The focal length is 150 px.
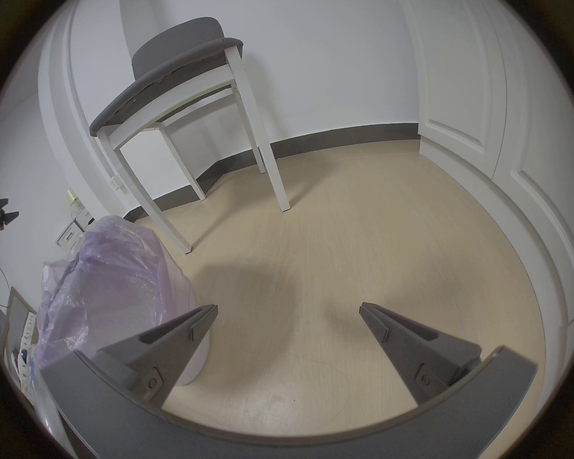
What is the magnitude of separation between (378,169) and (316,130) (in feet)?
1.327

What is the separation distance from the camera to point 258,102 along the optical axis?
0.628m

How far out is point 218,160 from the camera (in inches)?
33.66

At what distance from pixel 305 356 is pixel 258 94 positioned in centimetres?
95.4

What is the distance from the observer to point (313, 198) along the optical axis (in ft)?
1.489

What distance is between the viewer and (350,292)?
23.7 cm

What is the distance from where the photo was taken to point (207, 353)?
0.213 meters

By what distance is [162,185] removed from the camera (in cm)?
68.0

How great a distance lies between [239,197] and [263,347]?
0.522 meters

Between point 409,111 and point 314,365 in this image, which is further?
point 409,111

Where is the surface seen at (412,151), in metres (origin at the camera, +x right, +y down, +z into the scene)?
(0.577, -0.358, 0.538)

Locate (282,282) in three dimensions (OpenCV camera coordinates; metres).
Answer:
(-0.009, 0.100, 0.287)

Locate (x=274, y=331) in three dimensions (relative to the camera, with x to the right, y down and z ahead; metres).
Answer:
(-0.020, 0.165, 0.224)

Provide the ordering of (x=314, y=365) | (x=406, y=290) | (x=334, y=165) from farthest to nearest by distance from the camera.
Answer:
1. (x=334, y=165)
2. (x=406, y=290)
3. (x=314, y=365)

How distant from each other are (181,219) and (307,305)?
66.8cm

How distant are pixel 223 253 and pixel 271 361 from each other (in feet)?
0.913

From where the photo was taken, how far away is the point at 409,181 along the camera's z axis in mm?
397

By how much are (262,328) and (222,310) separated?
0.095 m

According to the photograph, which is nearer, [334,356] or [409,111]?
[334,356]

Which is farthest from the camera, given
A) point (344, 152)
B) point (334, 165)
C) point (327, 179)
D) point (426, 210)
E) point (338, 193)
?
point (344, 152)

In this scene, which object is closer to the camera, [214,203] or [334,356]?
[334,356]

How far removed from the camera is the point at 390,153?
565mm

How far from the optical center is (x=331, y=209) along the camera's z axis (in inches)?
15.69
